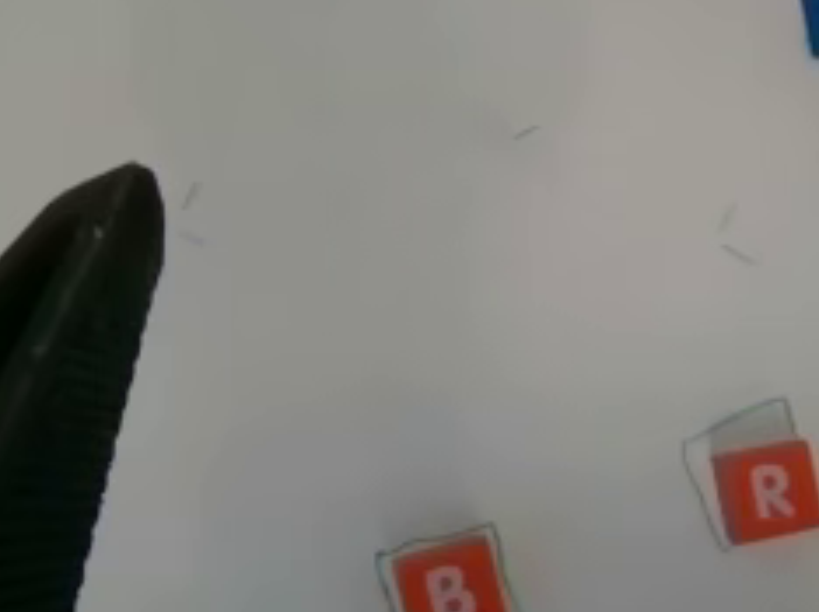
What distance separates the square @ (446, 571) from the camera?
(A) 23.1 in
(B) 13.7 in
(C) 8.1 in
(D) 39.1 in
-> (B)
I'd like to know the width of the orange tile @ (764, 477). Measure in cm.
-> 3.2 cm
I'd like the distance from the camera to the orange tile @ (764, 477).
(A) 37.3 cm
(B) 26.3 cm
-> (A)
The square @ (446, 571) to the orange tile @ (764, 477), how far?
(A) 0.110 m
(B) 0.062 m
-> (A)
